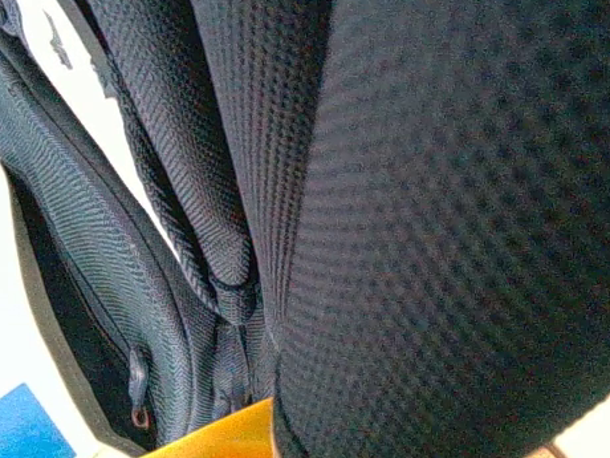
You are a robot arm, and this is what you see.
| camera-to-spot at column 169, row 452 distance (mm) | 70 |
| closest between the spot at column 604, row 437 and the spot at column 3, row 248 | spot at column 604, row 437 |
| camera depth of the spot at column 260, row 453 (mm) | 71 |
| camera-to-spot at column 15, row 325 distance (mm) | 629 |
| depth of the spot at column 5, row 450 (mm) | 725 |
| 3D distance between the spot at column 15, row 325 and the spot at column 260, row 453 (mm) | 658 |
